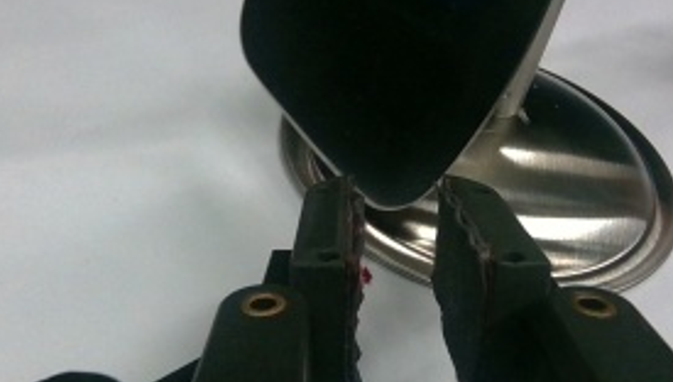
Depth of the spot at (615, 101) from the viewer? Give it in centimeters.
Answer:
Approx. 24.5 cm.
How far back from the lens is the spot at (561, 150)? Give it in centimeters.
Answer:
Approx. 19.5 cm.
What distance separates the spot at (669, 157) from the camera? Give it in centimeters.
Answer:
Approx. 21.7 cm.
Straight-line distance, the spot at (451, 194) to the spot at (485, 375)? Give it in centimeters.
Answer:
Approx. 3.1 cm.
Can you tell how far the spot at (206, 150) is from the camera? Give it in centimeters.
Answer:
Approx. 19.1 cm.
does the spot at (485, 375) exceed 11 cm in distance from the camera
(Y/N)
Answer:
N.
